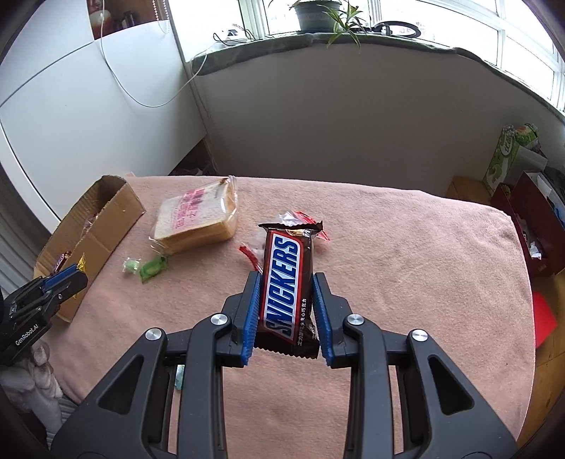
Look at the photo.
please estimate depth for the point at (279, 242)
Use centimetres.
12 cm
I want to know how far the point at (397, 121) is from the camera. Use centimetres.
55 cm
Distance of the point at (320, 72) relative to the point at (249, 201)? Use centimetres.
48 cm
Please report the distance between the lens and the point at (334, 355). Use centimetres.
6 cm
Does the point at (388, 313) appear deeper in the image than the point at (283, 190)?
No
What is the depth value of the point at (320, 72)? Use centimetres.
51 cm
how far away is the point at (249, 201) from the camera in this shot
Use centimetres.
29 cm
